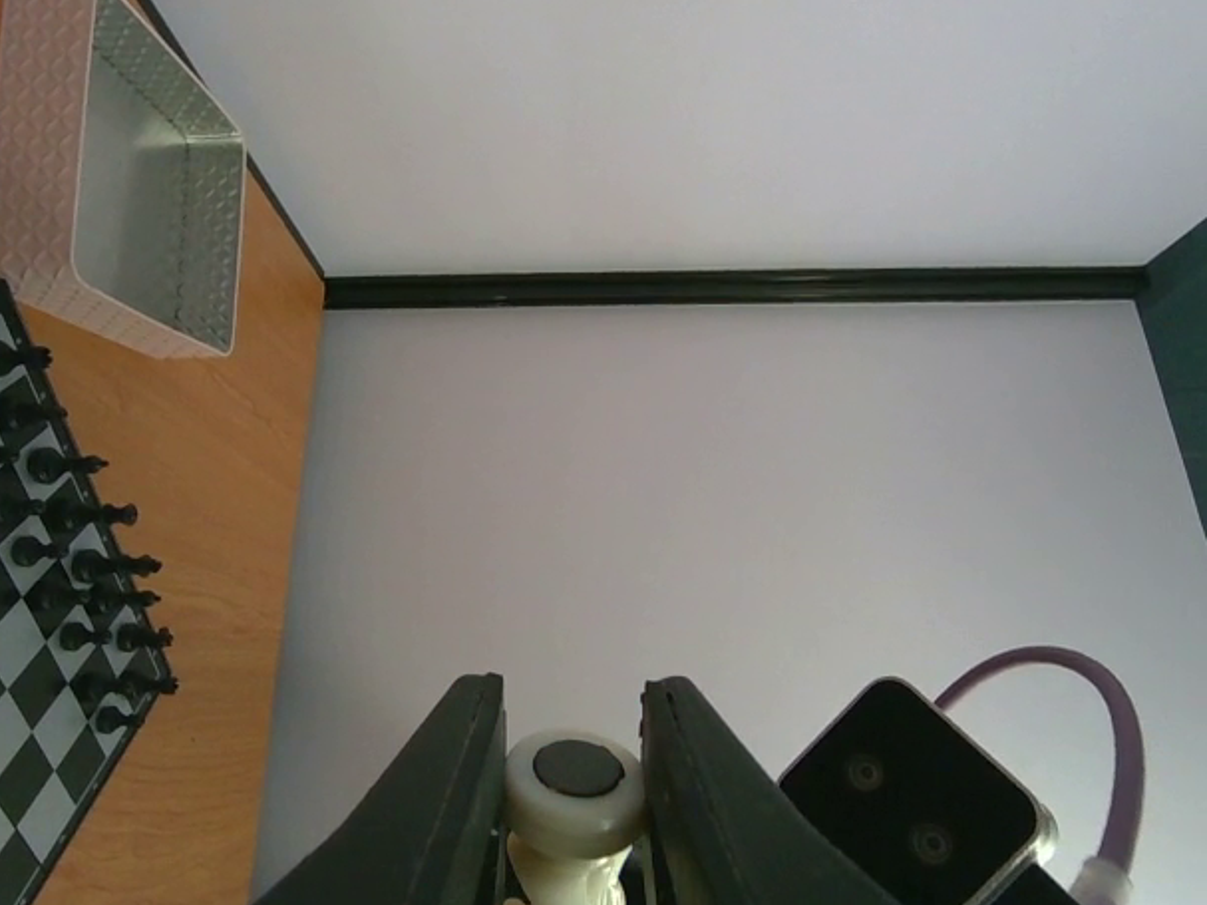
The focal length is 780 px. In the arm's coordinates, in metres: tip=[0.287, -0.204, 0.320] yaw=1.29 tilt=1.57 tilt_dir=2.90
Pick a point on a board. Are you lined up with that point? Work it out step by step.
Board: at (24, 764)
Spot straight below the gripper: (575, 724)
Error right in the image ≈ 0.222 m (measured parallel to the ground, though from here the point appears left of the landing spot)
Error up in the image ≈ 0.219 m (measured parallel to the ground, though from here the point appears below the landing spot)
Image right, in the arm's axes = (cos(yaw), sin(yaw)) = (cos(1.29), sin(1.29)) = (0.277, 0.961)
Image up, in the arm's axes = (-sin(yaw), cos(yaw)) = (-0.961, 0.277)
Move = error right × image right + error up × image up = 0.222 × (0.277, 0.961) + 0.219 × (-0.961, 0.277) = (-0.149, 0.274) m
New position = tip + move = (0.287, -0.204) + (-0.149, 0.274) = (0.138, 0.070) m
Length of the move = √((-0.149)² + 0.274²) = 0.312 m
Lined up (within 0.02 m)? 0.312 ≥ 0.02, so no
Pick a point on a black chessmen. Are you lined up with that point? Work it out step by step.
Black chessmen: at (46, 466)
Spot straight below the gripper: (575, 724)
Error right in the image ≈ 0.087 m (measured parallel to the ground, though from here the point appears left of the landing spot)
Error up in the image ≈ 0.286 m
Image right, in the arm's axes = (cos(yaw), sin(yaw)) = (cos(1.29), sin(1.29)) = (0.277, 0.961)
Image up, in the arm's axes = (-sin(yaw), cos(yaw)) = (-0.961, 0.277)
Move = error right × image right + error up × image up = 0.087 × (0.277, 0.961) + 0.286 × (-0.961, 0.277) = (-0.251, 0.163) m
New position = tip + move = (0.287, -0.204) + (-0.251, 0.163) = (0.036, -0.041) m
Length of the move = √((-0.251)² + 0.163²) = 0.299 m
Lined up (within 0.02 m)? 0.299 ≥ 0.02, so no
